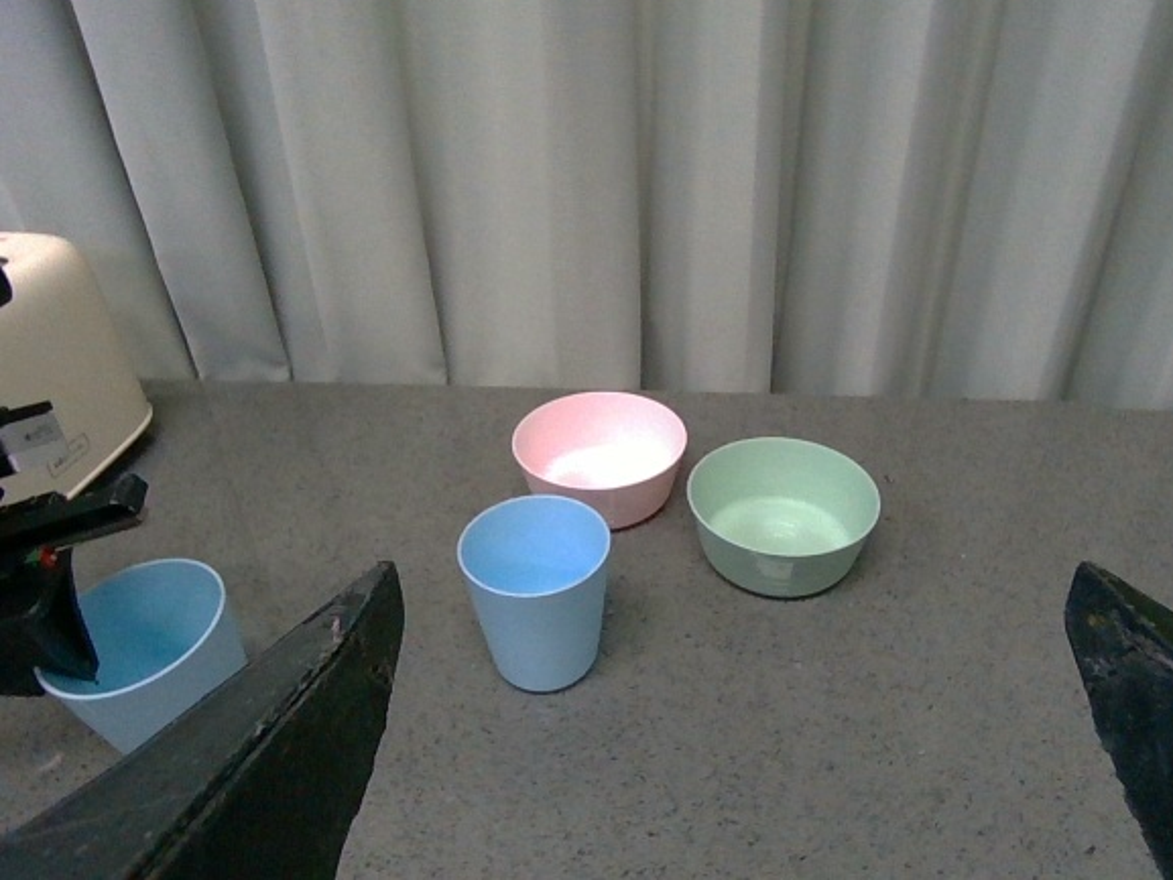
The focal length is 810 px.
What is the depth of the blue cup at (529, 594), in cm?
42.0
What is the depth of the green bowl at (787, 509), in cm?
51.0
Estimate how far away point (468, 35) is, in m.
0.57
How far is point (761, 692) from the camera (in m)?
0.43
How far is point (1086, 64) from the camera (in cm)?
56.9
